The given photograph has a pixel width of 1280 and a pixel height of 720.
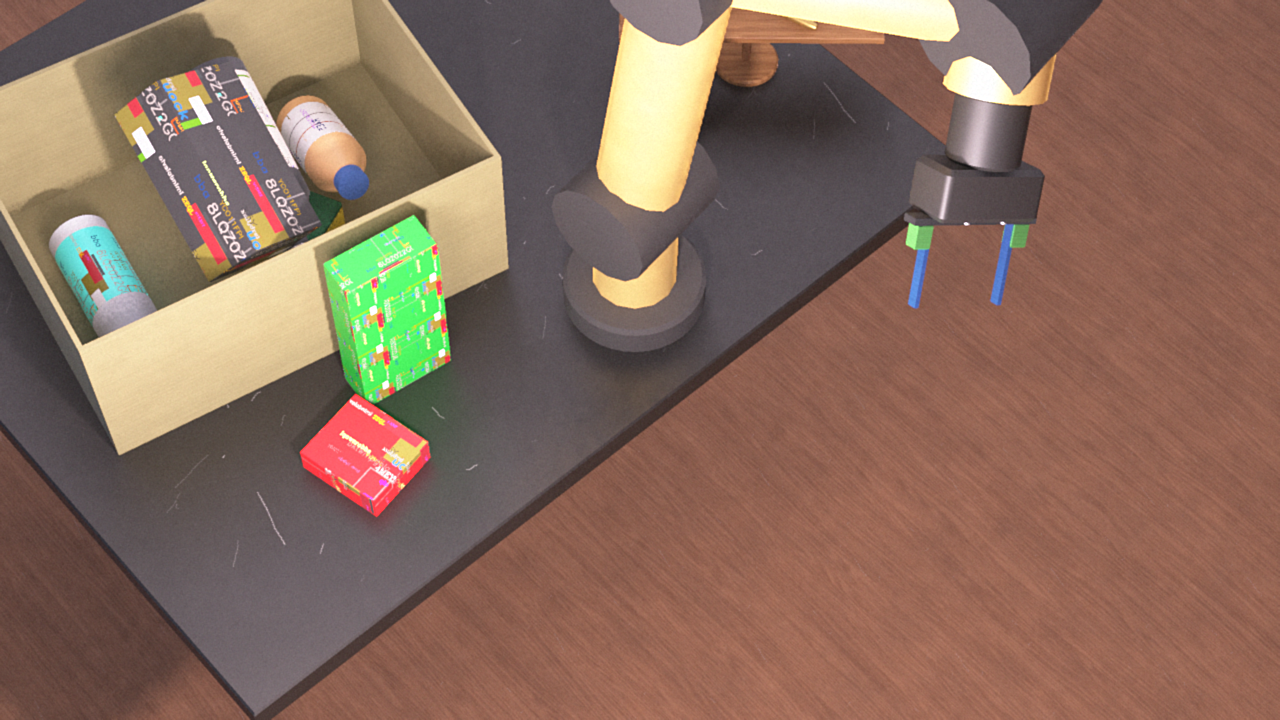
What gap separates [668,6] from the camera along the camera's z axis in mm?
1539

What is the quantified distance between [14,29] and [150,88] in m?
1.317

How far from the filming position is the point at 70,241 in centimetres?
195.4

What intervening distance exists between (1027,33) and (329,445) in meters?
0.725

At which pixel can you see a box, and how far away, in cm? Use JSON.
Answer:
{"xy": [217, 169], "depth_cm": 182.3}

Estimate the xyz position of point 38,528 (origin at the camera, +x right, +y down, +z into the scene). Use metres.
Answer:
(-0.735, 0.206, 2.591)

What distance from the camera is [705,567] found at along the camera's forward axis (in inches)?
101.35

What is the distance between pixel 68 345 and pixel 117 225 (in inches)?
8.87

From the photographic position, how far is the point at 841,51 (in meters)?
3.022

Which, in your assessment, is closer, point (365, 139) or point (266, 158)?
point (266, 158)

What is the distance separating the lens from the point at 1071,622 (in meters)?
2.541

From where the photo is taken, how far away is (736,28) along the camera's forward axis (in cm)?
206.2

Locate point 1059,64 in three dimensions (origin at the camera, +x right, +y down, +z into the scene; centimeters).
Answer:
(59.6, -42.0, 301.5)

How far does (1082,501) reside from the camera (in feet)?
8.632

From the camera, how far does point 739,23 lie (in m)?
2.065

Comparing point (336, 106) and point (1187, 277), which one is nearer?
point (336, 106)

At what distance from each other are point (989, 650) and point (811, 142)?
74.0 cm

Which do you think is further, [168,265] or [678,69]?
[168,265]
